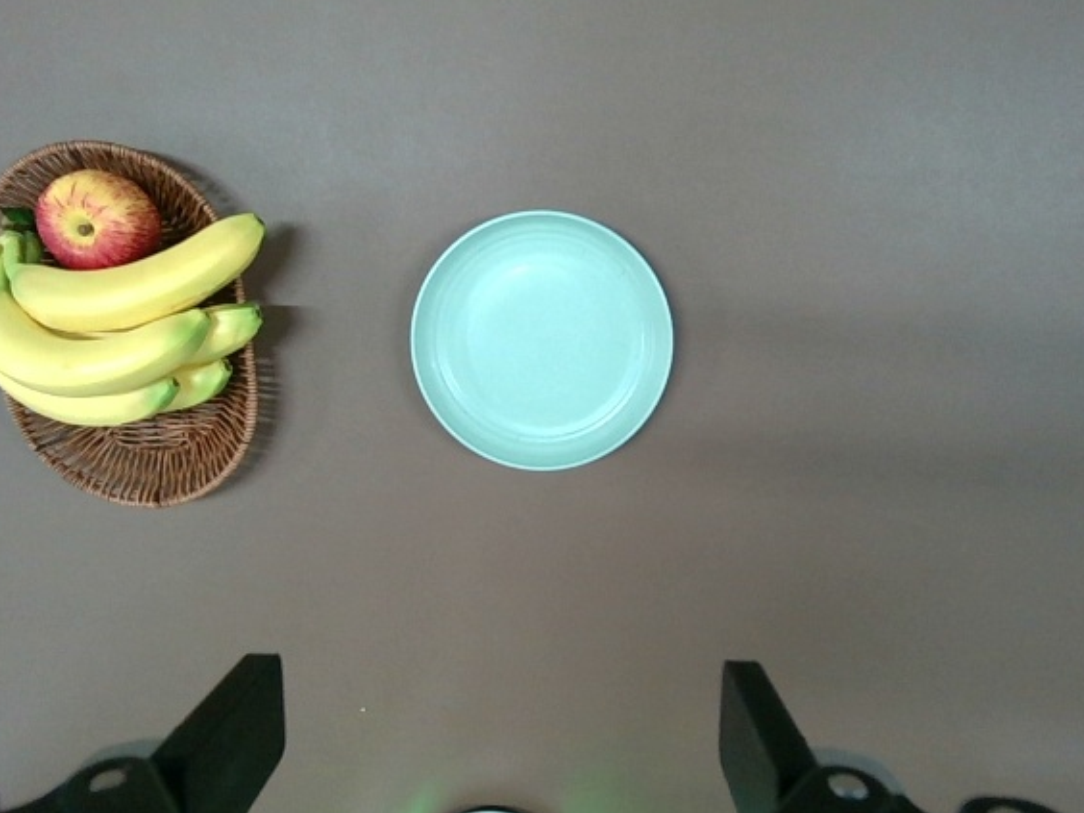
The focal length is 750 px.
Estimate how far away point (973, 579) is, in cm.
63.0
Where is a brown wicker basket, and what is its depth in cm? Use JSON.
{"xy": [166, 460], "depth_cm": 61.3}
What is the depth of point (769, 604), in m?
0.642
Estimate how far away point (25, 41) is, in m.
0.543
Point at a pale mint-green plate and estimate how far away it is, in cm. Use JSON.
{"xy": [541, 321], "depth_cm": 58.3}
